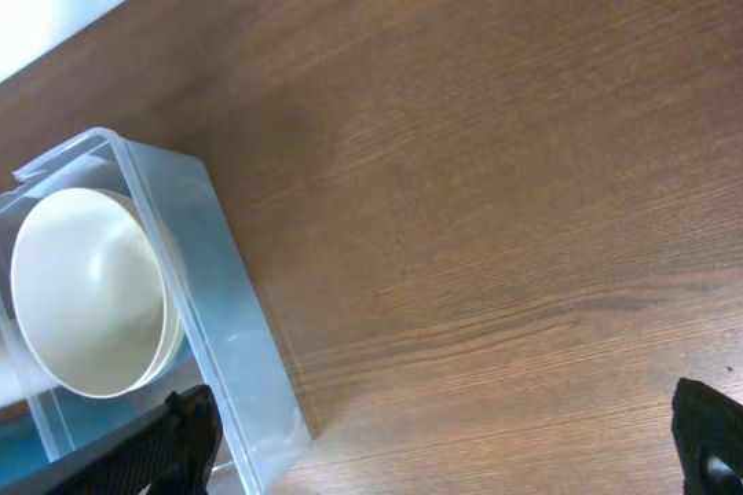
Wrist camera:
**How far is the container located at 105,162 from my fingertips, in millimeters?**
376 millimeters.

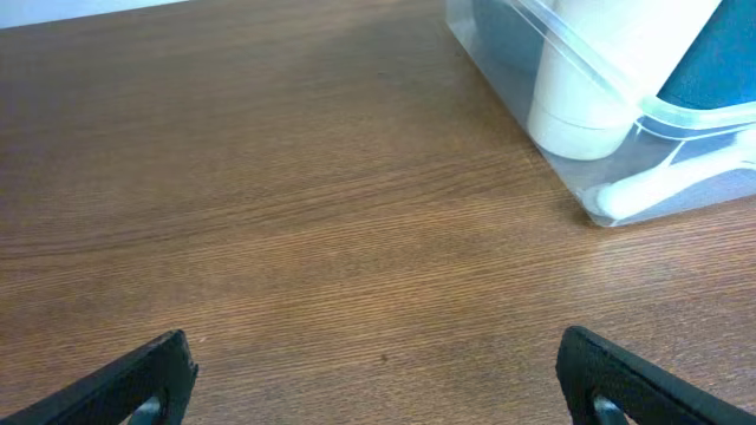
**How far is the container located at 581,59 from my fingertips, in millimeters?**
198 millimeters.

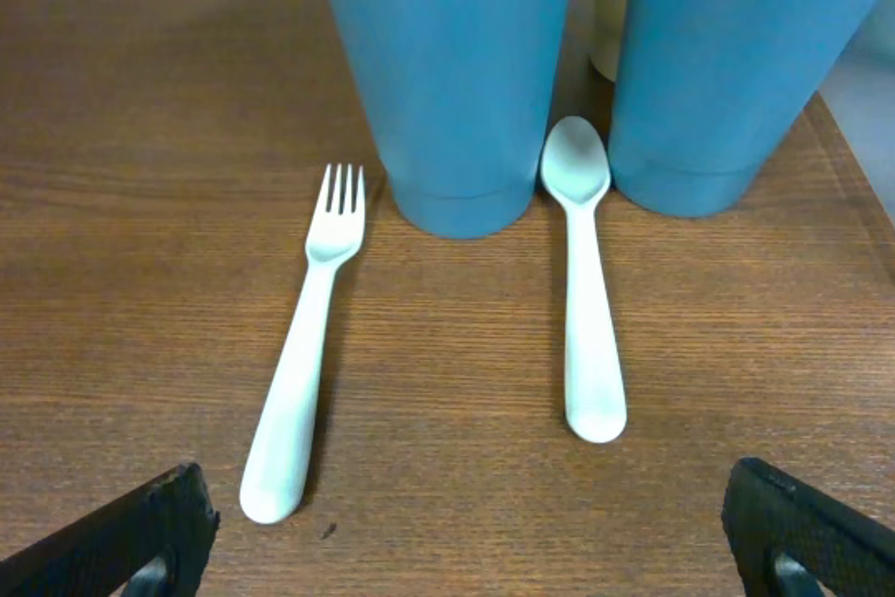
**How far is the spoon located at 574,168 from my fingertips, in millimeters?**
195 millimeters.

